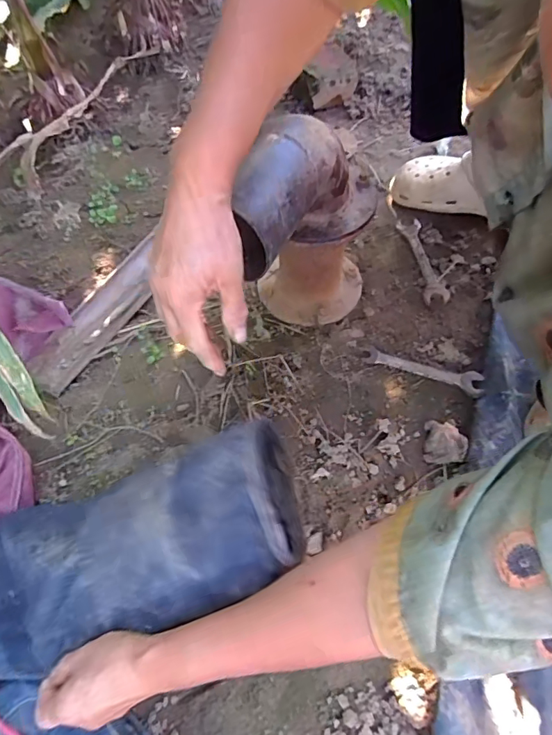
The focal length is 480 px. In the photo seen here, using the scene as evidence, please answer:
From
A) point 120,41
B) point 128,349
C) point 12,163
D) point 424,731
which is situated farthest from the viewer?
point 120,41

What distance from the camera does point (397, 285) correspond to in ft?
2.33

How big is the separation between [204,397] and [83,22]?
1012 mm

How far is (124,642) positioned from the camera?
380mm

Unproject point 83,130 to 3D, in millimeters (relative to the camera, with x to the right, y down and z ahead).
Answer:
(-376, -463, 932)

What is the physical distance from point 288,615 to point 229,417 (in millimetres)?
300

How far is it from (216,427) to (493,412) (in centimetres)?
34.1

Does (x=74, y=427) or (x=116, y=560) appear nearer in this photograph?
(x=116, y=560)

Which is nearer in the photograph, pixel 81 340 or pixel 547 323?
pixel 547 323

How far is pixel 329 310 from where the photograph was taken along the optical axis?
0.67 metres

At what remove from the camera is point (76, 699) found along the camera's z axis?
0.37 metres

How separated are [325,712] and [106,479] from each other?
33.3cm

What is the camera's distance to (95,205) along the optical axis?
81.1 centimetres

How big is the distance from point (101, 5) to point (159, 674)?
4.594 ft

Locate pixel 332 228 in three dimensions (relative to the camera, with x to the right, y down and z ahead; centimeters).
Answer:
(6.4, -15.6, 53.9)

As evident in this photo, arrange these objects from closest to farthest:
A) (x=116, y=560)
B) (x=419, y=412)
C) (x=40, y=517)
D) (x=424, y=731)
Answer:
(x=116, y=560) → (x=424, y=731) → (x=40, y=517) → (x=419, y=412)

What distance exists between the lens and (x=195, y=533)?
0.36 m

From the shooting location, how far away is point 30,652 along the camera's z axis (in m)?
0.43

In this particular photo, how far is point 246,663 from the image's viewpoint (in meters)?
0.33

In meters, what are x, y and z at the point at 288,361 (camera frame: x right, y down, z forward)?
(0.017, -0.008, 0.641)

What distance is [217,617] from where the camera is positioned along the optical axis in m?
0.36

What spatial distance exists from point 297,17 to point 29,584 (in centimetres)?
51.3

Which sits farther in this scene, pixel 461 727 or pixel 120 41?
pixel 120 41
